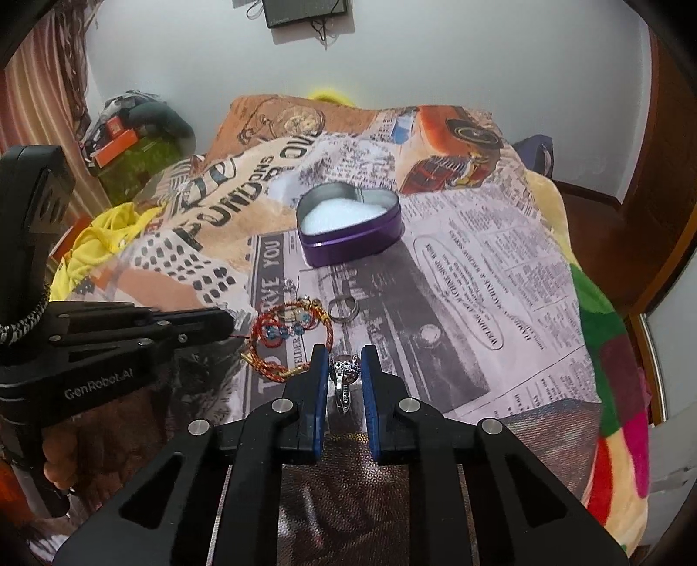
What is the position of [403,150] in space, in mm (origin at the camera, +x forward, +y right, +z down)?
(345, 91, -199)

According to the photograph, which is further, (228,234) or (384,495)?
(228,234)

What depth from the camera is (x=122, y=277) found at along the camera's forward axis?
0.622 ft

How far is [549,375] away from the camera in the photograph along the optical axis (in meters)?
0.122

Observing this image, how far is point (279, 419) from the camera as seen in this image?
6.8cm

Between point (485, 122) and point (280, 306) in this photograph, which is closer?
point (280, 306)

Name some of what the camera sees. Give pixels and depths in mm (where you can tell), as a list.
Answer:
- yellow cloth (99, 243)
- blanket (501, 277): 191 mm
- silver jeweled ring (343, 376)
- plain metal band (343, 306)

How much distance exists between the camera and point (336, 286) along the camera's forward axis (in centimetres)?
20.5

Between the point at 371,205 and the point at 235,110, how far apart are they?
611 millimetres

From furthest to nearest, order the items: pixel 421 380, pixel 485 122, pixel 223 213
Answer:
pixel 485 122
pixel 223 213
pixel 421 380

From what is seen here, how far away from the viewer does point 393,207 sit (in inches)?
8.75

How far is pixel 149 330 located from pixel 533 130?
1.714 meters

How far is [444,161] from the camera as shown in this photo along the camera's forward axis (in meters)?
0.334

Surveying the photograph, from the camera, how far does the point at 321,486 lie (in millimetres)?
102

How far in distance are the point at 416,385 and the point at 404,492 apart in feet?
0.197

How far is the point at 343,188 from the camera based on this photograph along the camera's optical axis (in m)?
0.270

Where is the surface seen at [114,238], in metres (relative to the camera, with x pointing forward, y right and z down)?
(0.470, -0.545, -0.119)

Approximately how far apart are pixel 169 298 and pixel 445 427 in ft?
0.666
